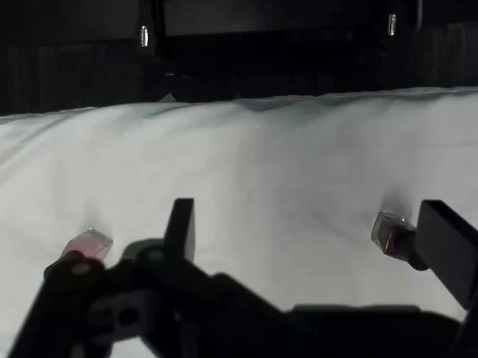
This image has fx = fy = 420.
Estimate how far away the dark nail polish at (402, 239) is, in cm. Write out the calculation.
Physical span: about 3.0 cm
Opposite edges: (394, 258), (410, 224)
Span in pixels = sqrt((410 - 394)^2 + (258 - 224)^2) = 38 px
Distance = focal length * physical span / span in pixels = 420 * 3.0 / 38 = 33.2 cm
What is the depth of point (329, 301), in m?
0.384
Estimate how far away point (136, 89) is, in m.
1.302
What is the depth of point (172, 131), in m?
0.386
